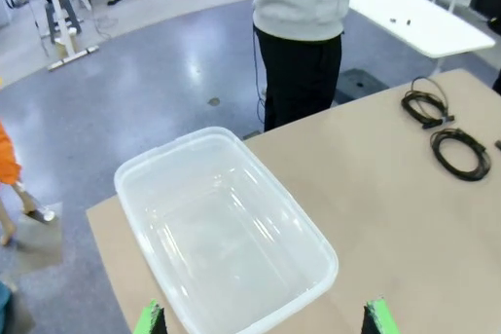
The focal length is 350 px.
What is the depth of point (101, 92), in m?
2.254
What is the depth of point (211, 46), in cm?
259.0
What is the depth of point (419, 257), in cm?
57.9
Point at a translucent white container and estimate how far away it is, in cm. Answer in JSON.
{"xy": [239, 259], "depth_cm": 56.3}
